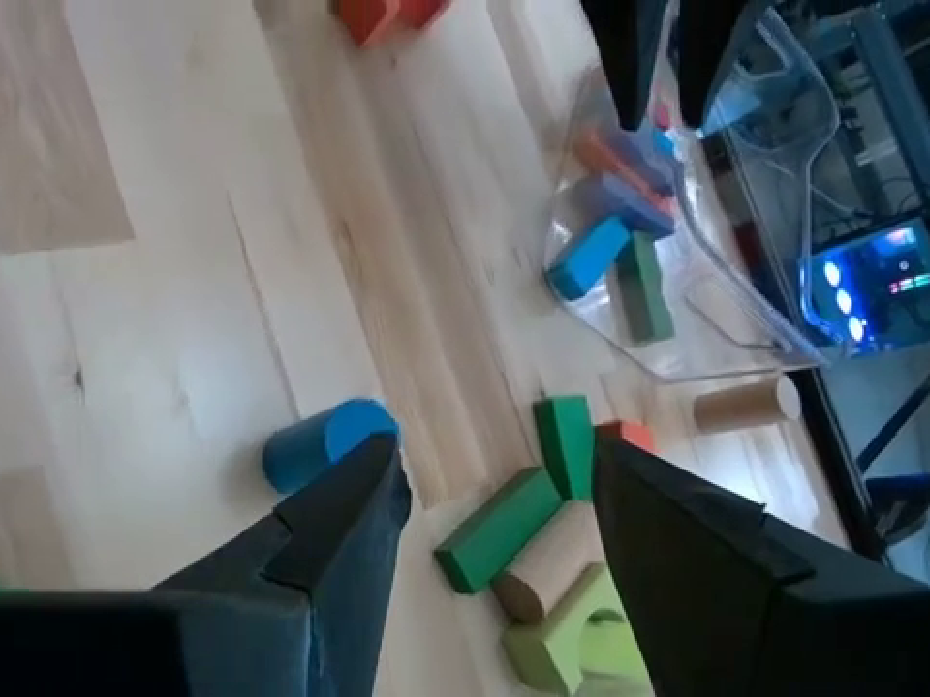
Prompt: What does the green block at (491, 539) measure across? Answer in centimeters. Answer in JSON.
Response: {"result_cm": 2.7}

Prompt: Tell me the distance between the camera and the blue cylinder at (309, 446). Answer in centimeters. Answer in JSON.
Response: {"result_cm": 21.8}

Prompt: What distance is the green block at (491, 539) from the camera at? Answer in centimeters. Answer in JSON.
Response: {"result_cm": 29.5}

